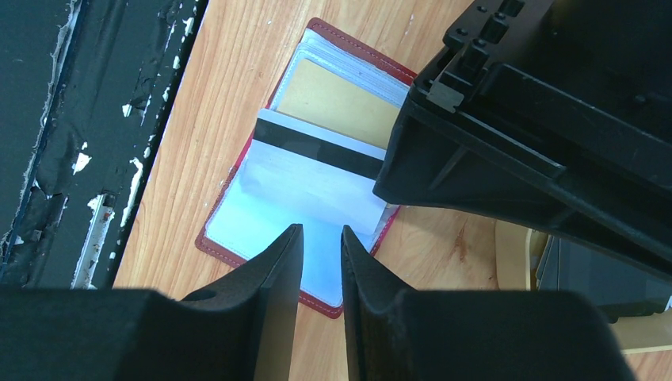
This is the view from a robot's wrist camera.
the point at (108, 219) z distance from camera = 217 mm
lens-to-point at (559, 57) distance = 90 mm
nearer the camera, the point at (535, 184) or the point at (149, 297) = the point at (149, 297)
the point at (593, 186) z distance from camera = 96 mm
the point at (81, 169) ↔ the point at (108, 219) distance = 35 mm
range the point at (559, 57) to the point at (149, 297) = 107 mm
measured depth of the point at (81, 169) = 213 mm
